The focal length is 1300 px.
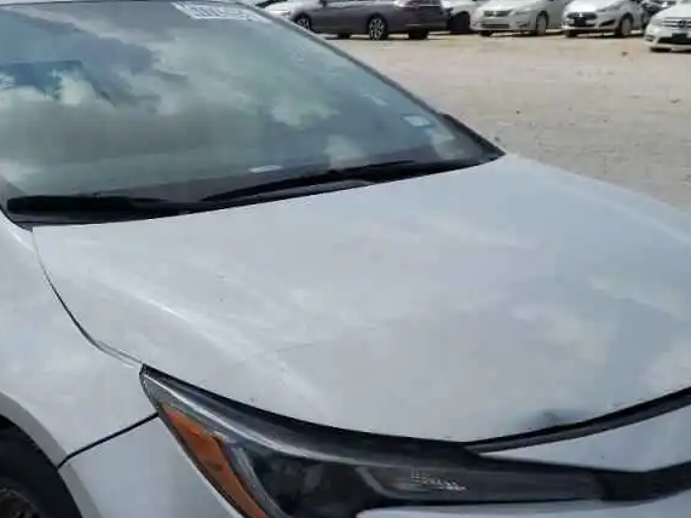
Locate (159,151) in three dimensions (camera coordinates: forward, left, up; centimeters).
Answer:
(311, 45, 26)

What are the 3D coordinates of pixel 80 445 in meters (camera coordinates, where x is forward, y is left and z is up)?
(2.33, 0.48, -0.34)

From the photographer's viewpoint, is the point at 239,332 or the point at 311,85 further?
the point at 311,85

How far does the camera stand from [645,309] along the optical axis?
8.47 feet

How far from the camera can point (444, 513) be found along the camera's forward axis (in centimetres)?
213

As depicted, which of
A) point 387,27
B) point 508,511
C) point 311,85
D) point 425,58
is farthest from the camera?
point 387,27

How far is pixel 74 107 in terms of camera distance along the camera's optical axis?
10.4 ft

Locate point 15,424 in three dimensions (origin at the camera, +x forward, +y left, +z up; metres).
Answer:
(2.49, 0.65, -0.32)

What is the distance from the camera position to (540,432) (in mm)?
2208

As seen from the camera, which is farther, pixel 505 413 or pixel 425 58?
pixel 425 58

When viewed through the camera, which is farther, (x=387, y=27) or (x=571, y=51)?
(x=387, y=27)

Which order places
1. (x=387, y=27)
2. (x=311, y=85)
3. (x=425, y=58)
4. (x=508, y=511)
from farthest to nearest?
(x=387, y=27) → (x=425, y=58) → (x=311, y=85) → (x=508, y=511)

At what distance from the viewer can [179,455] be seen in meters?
2.22

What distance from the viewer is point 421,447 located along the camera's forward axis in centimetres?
216

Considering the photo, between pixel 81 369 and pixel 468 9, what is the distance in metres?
35.5

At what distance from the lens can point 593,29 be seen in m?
32.1

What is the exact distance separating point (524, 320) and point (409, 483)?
1.48 ft

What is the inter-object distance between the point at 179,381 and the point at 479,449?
54 centimetres

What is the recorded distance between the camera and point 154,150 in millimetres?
3110

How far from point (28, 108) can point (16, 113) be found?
0.04 meters

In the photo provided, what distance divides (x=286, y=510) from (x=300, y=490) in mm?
41

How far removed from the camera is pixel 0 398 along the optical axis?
2500mm

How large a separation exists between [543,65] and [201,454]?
20571 millimetres
